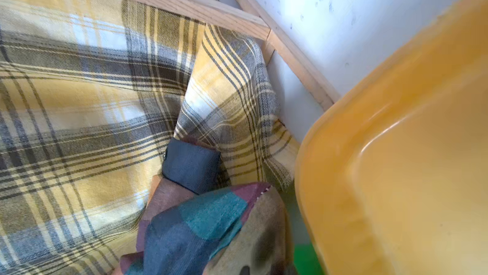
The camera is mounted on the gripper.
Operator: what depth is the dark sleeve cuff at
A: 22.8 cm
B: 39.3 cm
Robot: A
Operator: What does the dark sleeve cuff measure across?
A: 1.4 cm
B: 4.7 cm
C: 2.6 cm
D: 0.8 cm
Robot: B
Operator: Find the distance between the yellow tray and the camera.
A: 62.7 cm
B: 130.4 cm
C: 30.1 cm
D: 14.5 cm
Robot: D
